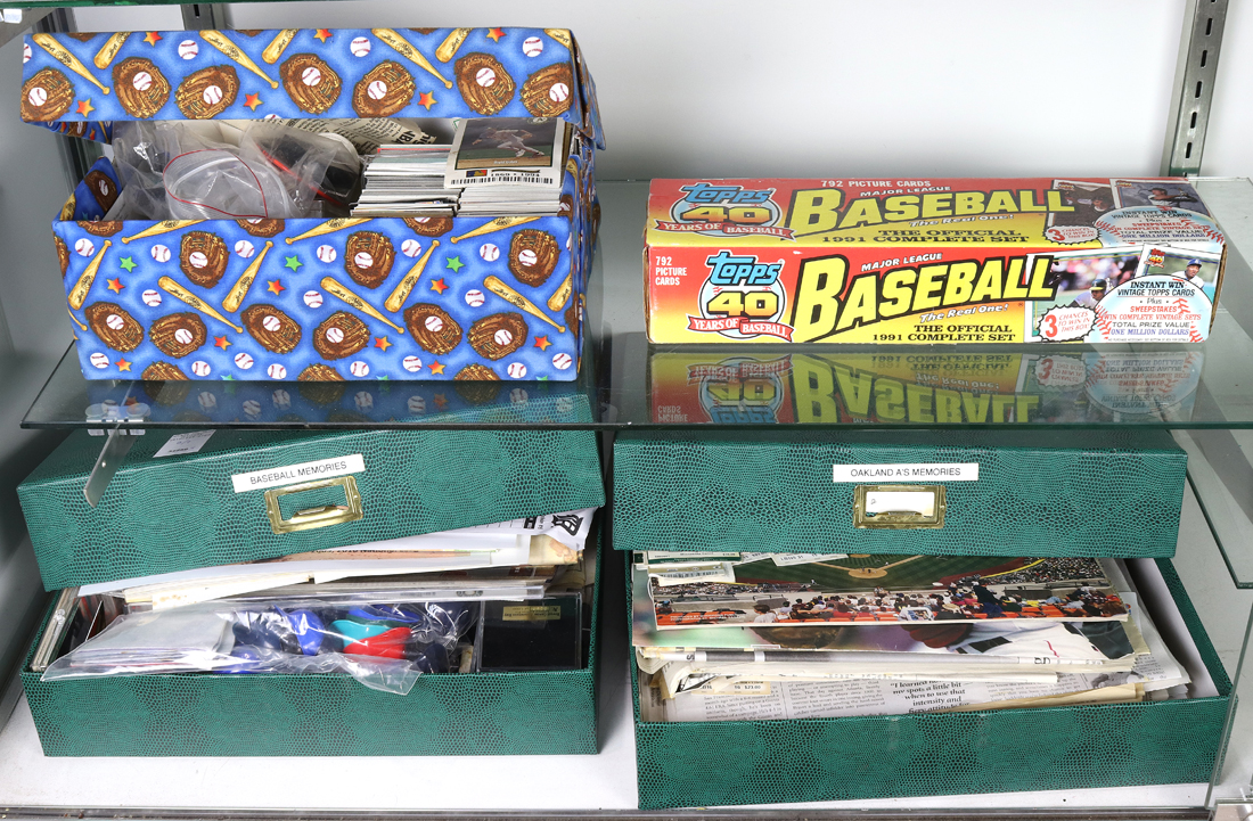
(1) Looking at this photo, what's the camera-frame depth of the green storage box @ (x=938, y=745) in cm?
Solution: 99.1
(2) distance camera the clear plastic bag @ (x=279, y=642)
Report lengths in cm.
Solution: 106.1
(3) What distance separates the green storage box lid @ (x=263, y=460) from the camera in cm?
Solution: 96.3
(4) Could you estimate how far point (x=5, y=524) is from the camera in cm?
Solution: 108.2
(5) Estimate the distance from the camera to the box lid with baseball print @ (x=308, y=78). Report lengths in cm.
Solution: 89.5
